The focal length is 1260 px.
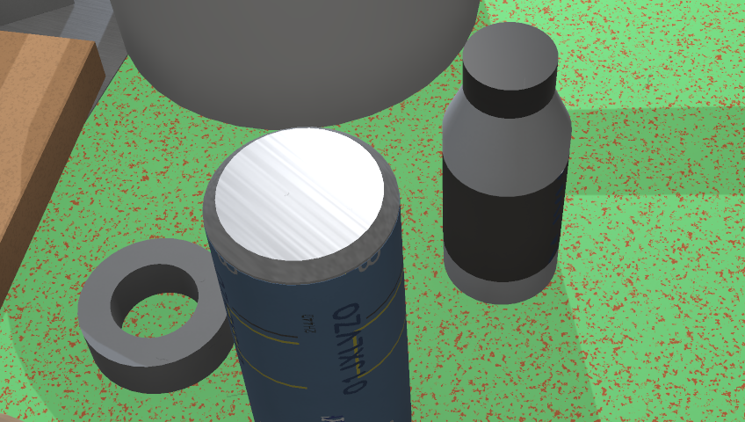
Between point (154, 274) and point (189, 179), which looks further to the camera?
point (189, 179)

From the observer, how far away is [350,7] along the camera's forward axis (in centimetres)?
47.7

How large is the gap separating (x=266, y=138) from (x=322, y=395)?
7.8cm

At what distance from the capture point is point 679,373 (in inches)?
17.64

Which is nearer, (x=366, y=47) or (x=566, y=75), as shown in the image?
(x=366, y=47)

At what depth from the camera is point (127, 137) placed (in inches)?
20.86

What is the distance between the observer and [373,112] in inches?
20.82

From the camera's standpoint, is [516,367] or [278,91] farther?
[278,91]

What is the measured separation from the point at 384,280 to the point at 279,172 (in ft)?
0.13

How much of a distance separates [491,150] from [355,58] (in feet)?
0.36

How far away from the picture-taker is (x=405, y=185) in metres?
0.51

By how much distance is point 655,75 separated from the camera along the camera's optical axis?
1.760 ft

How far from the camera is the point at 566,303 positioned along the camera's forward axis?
468 millimetres

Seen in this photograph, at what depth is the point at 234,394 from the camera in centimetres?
45.2

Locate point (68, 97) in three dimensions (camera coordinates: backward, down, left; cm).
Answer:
(-51.4, -4.6, 12.4)

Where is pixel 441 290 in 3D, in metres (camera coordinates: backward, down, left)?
(-0.475, 0.030, -0.026)

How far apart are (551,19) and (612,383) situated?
0.18 meters
